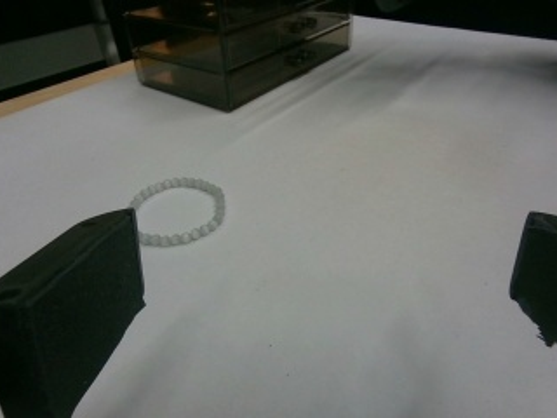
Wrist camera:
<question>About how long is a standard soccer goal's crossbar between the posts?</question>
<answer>About 7.3 metres (24 feet)</answer>
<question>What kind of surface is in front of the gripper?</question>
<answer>A plain white tabletop</answer>
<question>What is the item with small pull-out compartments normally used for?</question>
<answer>It is used for storing and organizing small items.</answer>
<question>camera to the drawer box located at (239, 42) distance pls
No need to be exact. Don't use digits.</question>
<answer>thirty-three centimetres</answer>
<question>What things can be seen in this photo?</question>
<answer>A beaded bracelet, a drawer box and dark gripper fingers</answer>
